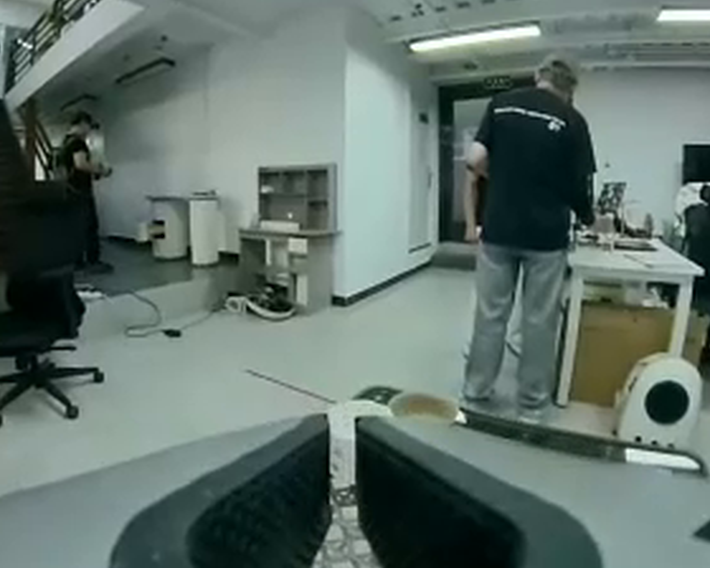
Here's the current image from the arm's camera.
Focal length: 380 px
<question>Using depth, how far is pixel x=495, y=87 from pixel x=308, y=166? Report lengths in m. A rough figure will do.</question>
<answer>3.07 meters</answer>
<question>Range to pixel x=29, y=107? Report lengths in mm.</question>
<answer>4282 millimeters</answer>
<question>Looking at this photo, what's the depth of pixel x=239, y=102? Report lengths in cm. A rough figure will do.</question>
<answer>371 centimeters</answer>
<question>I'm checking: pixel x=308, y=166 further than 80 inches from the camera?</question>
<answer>yes</answer>
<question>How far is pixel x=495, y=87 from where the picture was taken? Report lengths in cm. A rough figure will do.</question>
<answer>458 centimeters</answer>
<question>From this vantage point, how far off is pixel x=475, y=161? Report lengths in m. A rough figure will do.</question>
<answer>1.57 meters</answer>
